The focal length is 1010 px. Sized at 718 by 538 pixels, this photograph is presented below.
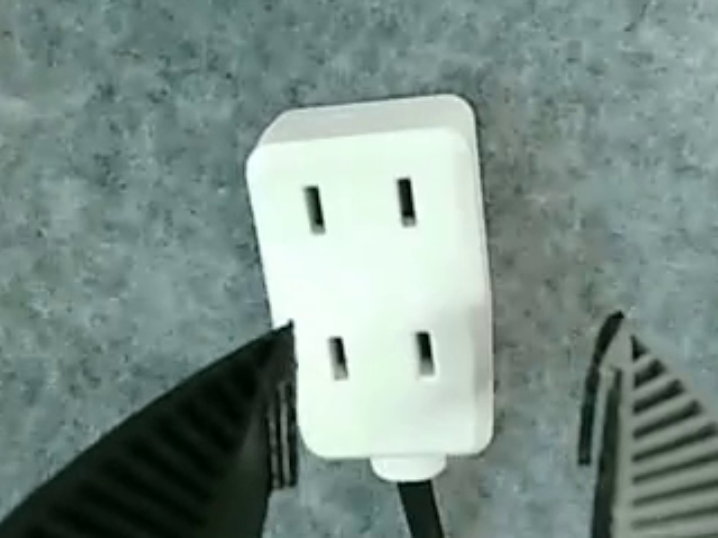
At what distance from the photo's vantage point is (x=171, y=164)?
14.9cm

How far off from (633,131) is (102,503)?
8.6 centimetres

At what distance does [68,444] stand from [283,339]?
2.34 inches

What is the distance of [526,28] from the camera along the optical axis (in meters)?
0.136

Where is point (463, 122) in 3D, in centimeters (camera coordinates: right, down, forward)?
(1.3, -1.9, 12.8)

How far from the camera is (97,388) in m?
0.166

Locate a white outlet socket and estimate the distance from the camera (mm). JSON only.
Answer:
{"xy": [375, 279], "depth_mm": 131}

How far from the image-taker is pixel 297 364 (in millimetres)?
132

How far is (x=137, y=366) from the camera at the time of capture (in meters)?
0.163

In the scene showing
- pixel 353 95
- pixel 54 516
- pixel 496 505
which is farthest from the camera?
pixel 496 505

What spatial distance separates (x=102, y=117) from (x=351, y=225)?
45 millimetres

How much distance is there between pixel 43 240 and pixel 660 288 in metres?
0.093

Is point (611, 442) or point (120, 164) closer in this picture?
point (611, 442)

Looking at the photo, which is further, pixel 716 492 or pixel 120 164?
pixel 120 164

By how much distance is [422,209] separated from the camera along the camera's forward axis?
0.126m

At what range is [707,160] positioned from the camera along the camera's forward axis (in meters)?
0.140

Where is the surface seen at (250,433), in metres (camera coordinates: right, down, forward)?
(-0.012, 0.018, 0.113)

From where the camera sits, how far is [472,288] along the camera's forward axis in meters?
0.130
